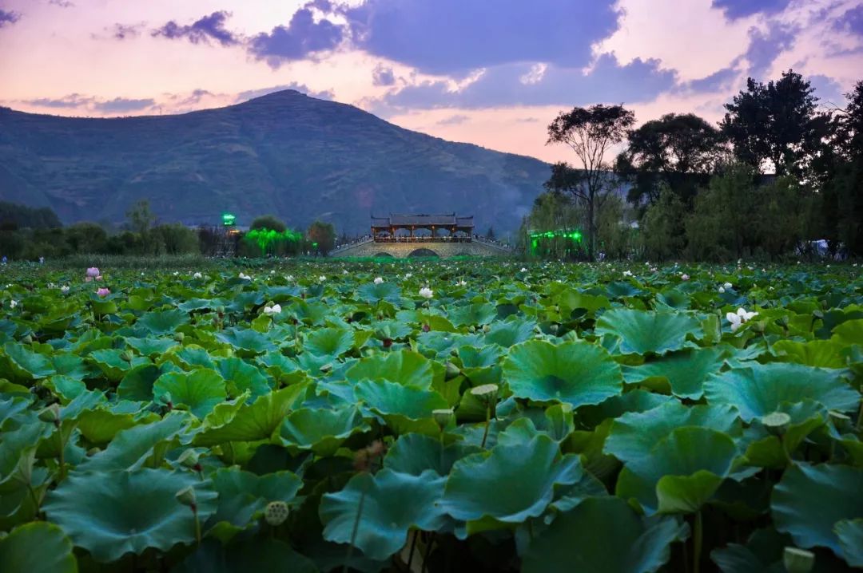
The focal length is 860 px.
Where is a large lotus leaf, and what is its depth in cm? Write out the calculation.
Position in the image: (128, 511)
Endpoints: (46, 515), (214, 507)
Apparent span = sqrt((214 - 46)^2 + (515 - 507)^2) = 168 px
Real span ≈ 50.0 cm
Depth = focal length * real span / apparent span = 860 * 50.0 / 168 = 256.0 cm
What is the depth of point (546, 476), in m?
2.576
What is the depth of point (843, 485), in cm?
256.7
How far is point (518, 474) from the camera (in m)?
2.577
